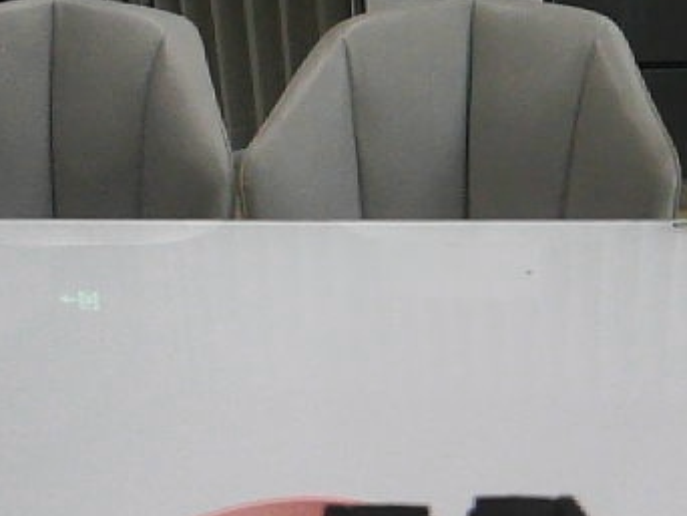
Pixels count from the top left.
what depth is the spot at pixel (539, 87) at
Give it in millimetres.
I'd estimate 1111 millimetres.

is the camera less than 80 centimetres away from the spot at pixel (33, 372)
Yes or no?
yes

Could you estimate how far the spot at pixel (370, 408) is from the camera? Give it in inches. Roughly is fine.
Roughly 22 inches.

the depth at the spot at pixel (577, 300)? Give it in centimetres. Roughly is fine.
Roughly 70 centimetres.

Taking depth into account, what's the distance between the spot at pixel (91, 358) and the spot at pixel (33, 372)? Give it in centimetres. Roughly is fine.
Around 4 centimetres.

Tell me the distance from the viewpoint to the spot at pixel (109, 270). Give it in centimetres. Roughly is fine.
81 centimetres, roughly.

